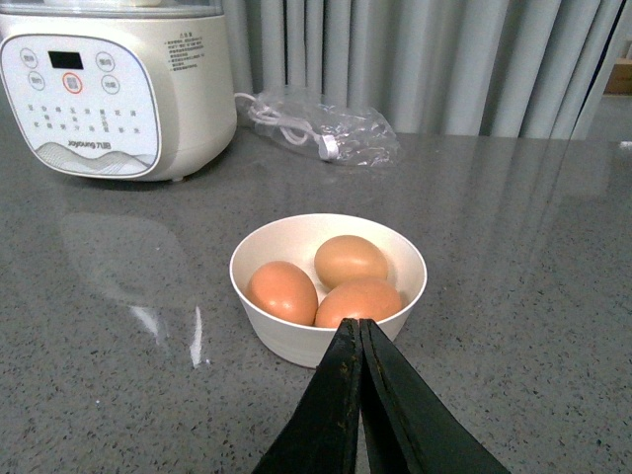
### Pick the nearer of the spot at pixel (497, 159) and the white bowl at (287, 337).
The white bowl at (287, 337)

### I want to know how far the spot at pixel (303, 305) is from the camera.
About 22.6 centimetres

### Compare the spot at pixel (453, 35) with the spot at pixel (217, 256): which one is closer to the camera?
The spot at pixel (217, 256)

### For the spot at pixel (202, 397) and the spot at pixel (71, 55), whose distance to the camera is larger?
The spot at pixel (71, 55)

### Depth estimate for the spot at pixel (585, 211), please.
About 42.0 centimetres

